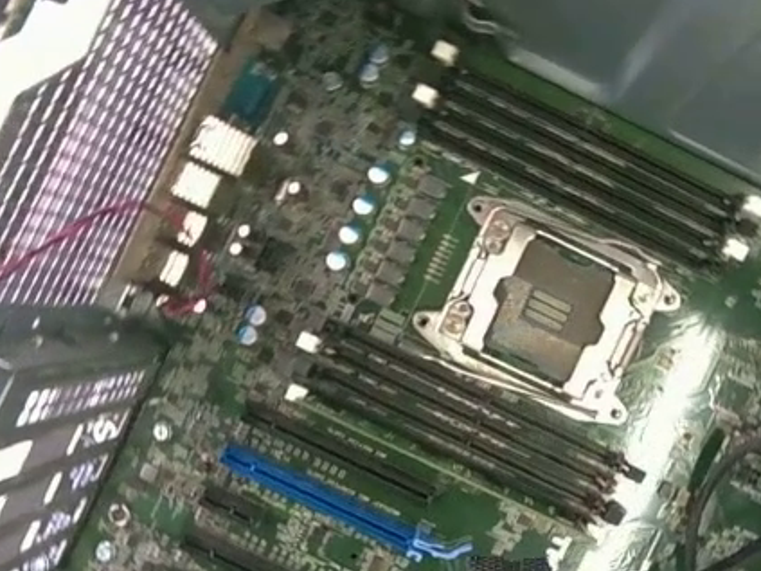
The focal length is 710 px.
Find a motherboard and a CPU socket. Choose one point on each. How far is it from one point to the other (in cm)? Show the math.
Motherboard: at (479, 325), depth: about 31.1 cm
CPU socket: at (551, 307), depth: about 31.7 cm
Offset across the image: about 3.3 cm
Depth offset = 31.7 - 31.1 = 0.6 cm
Straight-line distance = sqrt(offset across the image^2 + depth offset^2) = sqrt(3.3^2 + 0.6^2) = 3.4 cm
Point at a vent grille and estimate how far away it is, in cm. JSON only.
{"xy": [87, 139], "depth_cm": 22.3}
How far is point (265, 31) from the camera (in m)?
0.291
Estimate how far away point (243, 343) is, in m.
0.315
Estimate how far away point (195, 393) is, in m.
0.316
